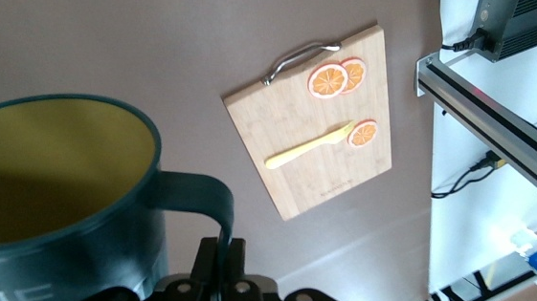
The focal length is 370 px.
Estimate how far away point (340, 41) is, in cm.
50.7
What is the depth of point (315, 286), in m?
1.023
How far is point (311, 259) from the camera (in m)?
0.911
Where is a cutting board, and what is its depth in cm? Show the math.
Position in the image: (277, 117)
Edge pixels: (252, 159), (386, 95)
Apparent size = sqrt((386 - 252)^2 + (159 - 95)^2) = 148 px
Real size: about 23.7 cm
Distance from the camera = focal length * real size / apparent size = 370 * 23.7 / 148 = 59.2 cm
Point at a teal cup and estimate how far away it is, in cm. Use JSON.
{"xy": [54, 191], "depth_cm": 16.1}
